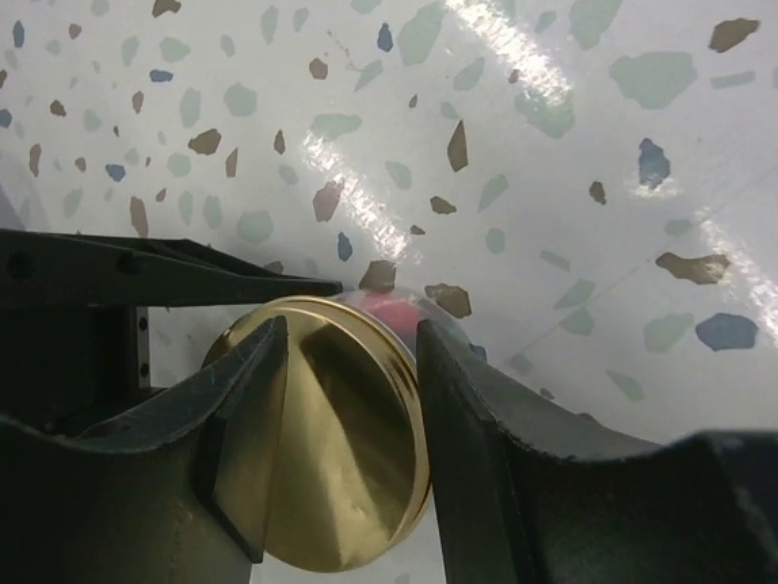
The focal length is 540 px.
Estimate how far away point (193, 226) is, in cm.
26.2
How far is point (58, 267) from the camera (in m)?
0.16
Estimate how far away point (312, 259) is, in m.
0.23
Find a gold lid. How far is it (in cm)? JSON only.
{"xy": [351, 468], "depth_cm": 15.2}
